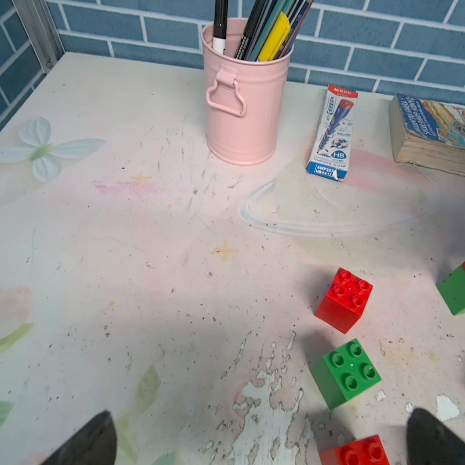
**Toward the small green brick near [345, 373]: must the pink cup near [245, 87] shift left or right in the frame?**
right

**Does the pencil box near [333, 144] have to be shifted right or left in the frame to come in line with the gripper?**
left

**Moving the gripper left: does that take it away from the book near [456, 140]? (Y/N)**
Y

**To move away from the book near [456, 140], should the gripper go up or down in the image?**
down

